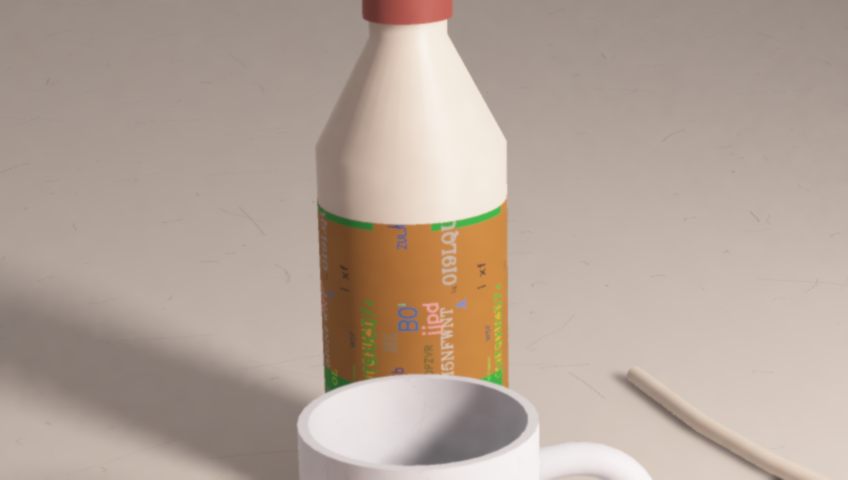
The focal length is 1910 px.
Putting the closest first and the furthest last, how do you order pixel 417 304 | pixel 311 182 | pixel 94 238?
pixel 417 304 → pixel 94 238 → pixel 311 182

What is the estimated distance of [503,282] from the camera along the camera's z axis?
2.127ft

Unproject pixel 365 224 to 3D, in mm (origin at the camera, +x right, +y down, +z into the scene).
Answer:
(-19, -5, 623)

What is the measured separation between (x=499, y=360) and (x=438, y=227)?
2.33 inches

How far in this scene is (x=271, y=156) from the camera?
3.688ft

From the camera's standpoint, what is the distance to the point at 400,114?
617 millimetres

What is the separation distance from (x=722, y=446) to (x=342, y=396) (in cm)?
21.1

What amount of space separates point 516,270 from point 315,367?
0.15 m

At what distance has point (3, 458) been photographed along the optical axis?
0.72 m

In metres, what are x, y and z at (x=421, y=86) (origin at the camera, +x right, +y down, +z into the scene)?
(-0.001, -0.050, 0.619)

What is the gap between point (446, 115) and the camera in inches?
24.40

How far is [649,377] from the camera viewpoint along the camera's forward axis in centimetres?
76.6

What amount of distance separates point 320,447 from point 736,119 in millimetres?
710

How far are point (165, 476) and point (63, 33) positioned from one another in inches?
32.95

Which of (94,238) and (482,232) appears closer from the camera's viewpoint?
(482,232)

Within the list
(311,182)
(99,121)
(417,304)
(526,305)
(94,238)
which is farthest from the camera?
(99,121)

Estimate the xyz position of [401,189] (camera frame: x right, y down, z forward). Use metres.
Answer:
(-0.007, -0.016, 0.616)

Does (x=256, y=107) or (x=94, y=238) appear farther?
(x=256, y=107)

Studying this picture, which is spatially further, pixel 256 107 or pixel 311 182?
pixel 256 107

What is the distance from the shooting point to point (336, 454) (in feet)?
1.70

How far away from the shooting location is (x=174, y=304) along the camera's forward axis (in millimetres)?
882

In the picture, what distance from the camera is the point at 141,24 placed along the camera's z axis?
150.8cm

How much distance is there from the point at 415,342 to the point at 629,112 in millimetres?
600
